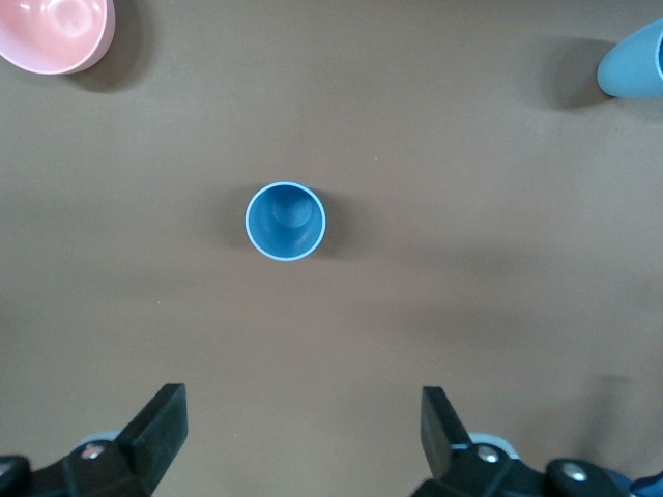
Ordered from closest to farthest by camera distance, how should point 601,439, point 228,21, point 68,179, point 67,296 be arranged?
1. point 228,21
2. point 68,179
3. point 67,296
4. point 601,439

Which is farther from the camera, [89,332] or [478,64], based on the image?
[89,332]

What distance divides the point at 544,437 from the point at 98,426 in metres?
0.643

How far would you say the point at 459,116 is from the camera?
18.55 inches

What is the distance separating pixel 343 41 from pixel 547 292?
1.322 ft

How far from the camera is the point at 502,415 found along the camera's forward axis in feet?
1.854

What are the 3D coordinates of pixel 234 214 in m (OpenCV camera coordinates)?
(-0.124, -0.044, 0.501)

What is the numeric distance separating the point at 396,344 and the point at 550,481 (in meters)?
0.451

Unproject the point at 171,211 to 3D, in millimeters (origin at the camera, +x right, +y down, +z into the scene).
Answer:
(-203, -48, 500)

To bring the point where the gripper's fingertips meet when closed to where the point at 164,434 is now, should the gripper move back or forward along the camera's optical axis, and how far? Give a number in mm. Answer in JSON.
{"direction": "back", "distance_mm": 34}

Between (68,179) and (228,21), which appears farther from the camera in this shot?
(68,179)

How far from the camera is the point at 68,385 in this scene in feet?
1.830

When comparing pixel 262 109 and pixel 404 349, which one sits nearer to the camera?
pixel 262 109

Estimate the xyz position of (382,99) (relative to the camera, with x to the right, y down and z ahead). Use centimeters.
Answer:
(5.7, -17.6, 46.7)

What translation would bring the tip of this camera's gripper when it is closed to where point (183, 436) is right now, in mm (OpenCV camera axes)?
(-45, 9, -17)

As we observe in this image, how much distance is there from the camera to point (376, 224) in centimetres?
50.2

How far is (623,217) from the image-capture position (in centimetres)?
49.8

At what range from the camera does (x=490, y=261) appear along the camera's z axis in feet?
1.681

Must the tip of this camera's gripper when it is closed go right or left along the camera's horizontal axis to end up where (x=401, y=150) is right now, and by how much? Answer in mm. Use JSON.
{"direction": "right", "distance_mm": 91}

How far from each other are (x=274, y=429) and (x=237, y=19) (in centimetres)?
53.3

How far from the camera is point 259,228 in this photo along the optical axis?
0.433 m

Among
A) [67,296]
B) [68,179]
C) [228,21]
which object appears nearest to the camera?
[228,21]

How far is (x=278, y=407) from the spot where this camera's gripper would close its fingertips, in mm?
437

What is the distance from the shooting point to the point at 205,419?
569 millimetres

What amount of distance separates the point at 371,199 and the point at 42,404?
544 mm

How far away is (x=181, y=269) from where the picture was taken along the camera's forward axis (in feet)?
1.698

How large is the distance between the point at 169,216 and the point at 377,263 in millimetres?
269
